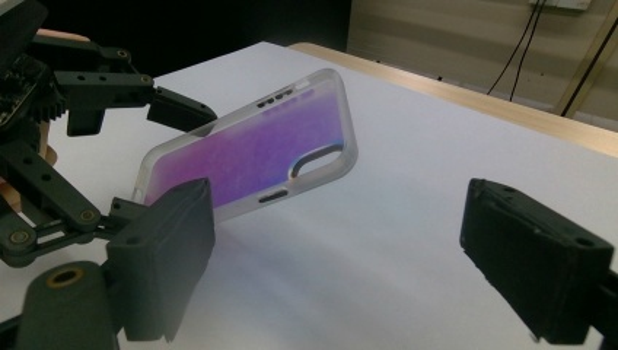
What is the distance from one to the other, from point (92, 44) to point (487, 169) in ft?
1.041

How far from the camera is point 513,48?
1.228 meters

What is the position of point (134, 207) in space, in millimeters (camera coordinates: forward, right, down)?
(145, -80, 15)

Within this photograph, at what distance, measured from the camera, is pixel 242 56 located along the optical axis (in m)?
0.522

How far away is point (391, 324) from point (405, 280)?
0.032 m

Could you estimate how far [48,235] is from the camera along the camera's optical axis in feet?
0.433

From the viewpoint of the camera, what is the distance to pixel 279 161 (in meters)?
0.164

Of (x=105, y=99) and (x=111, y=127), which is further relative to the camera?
(x=111, y=127)

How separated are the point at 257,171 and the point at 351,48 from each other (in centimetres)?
165.6

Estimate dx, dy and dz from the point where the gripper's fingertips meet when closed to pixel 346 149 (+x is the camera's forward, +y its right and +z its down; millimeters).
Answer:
(30, 8, -18)

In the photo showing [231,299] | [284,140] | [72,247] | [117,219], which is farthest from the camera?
[72,247]

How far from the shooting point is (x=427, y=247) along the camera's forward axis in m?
0.228

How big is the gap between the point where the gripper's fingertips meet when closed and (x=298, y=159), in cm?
5.0

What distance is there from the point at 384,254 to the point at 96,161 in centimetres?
28.4

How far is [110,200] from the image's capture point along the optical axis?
26.8 cm

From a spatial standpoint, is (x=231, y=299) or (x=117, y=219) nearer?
(x=117, y=219)

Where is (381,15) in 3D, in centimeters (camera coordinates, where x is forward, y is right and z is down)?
(148.0, 34.1, -74.7)

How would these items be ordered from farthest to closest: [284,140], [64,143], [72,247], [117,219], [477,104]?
[477,104] > [64,143] > [72,247] > [284,140] > [117,219]

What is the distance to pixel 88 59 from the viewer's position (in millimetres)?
174

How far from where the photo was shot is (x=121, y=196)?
273 mm

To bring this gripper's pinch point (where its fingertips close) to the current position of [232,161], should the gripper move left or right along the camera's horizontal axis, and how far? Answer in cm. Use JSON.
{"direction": "left", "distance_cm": 5.3}

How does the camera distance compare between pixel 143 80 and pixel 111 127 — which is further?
pixel 111 127

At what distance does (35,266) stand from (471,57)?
153.0 cm

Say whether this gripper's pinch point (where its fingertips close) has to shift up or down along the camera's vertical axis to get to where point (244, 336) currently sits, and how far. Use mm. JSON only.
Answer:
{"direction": "down", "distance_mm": 87}

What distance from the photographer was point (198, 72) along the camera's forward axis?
18.76 inches

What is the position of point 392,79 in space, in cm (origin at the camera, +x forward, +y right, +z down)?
(49.4, 13.2, -14.8)

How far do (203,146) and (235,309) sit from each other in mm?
104
